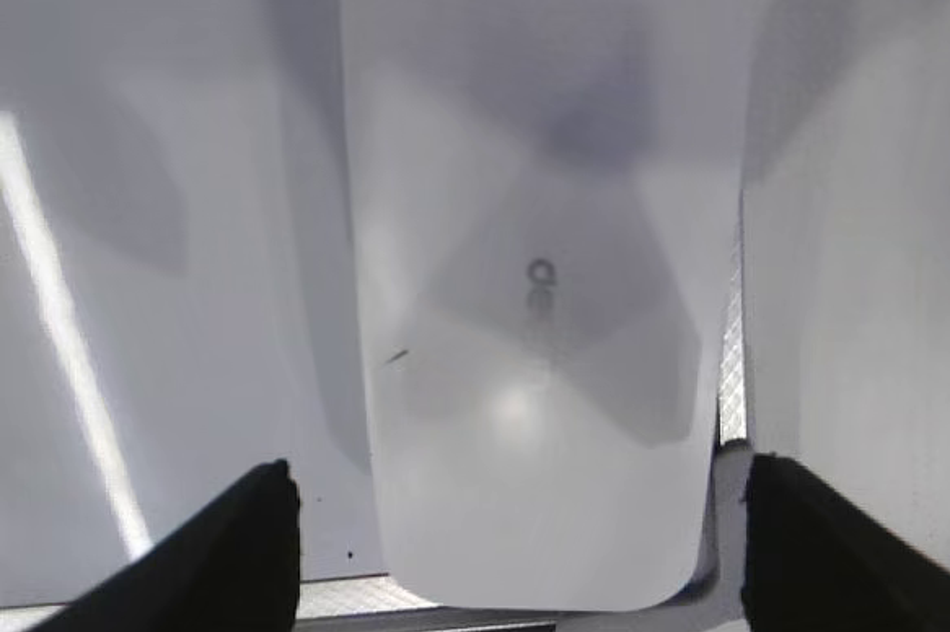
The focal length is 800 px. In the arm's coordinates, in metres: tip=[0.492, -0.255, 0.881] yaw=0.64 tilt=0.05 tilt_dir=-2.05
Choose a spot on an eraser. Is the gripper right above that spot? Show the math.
Eraser: pixel (538, 341)
Going straight down, the gripper lands at: (520, 430)
Error right in the picture ≈ 0.003 m
Error up in the picture ≈ 0.018 m
Picture right, in the arm's axes = (cos(yaw), sin(yaw)) = (cos(0.64), sin(0.64)) = (0.802, 0.597)
Picture up, in the arm's axes = (-sin(yaw), cos(yaw)) = (-0.597, 0.802)
Move = error right * picture right + error up * picture up = 0.003 * (0.802, 0.597) + 0.018 * (-0.597, 0.802) = (-0.008, 0.016) m
Goal = tip + move = (0.492, -0.255) + (-0.008, 0.016) = (0.484, -0.239) m
Length of the move = sqrt((-0.008)^2 + 0.016^2) = 0.018 m
Lined up (within 0.02 m)? 0.018 < 0.02, so yes
